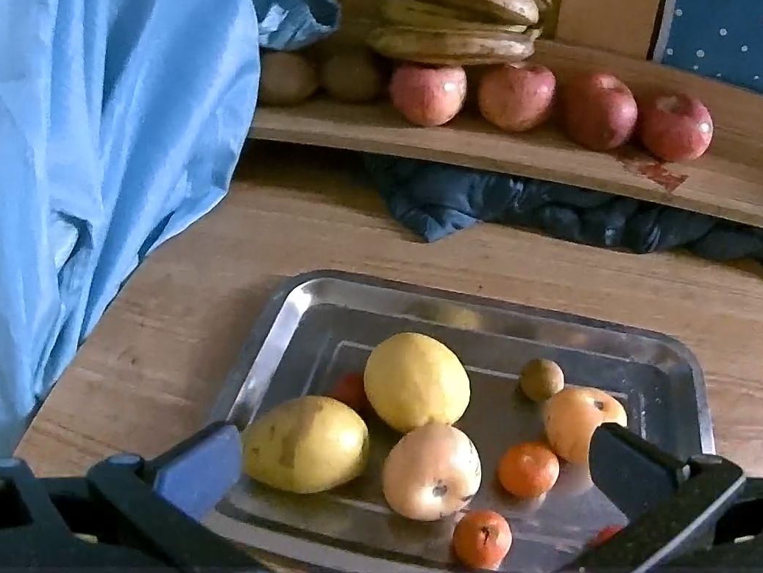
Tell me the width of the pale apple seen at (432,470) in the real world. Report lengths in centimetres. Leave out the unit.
5.1

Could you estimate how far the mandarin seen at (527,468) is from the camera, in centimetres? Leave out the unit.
27.9

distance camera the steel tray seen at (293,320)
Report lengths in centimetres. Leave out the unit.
37.2

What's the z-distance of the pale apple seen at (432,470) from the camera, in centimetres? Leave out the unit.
25.8

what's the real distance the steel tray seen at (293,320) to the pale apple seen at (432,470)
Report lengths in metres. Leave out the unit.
0.162

